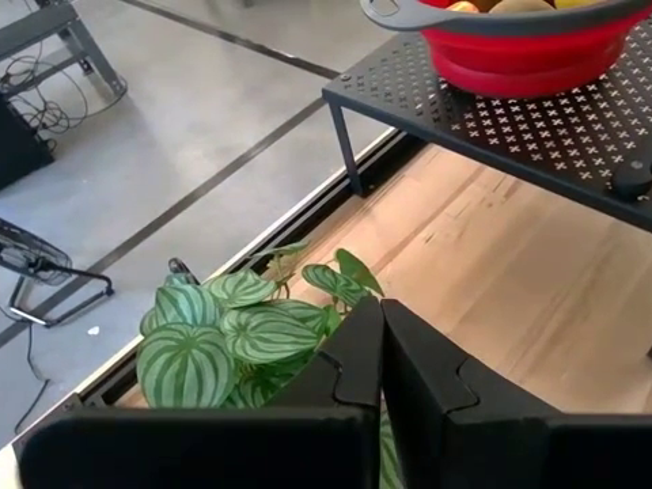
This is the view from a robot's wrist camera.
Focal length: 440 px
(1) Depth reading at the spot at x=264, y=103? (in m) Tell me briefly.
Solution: Around 2.37 meters.
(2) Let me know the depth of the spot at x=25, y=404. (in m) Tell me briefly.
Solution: Close to 1.47 meters.
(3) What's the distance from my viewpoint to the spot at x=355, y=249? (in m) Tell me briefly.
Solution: 0.44 meters or so.
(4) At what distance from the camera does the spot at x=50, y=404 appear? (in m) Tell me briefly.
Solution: I'd estimate 1.45 meters.
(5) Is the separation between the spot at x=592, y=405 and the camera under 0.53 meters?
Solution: Yep
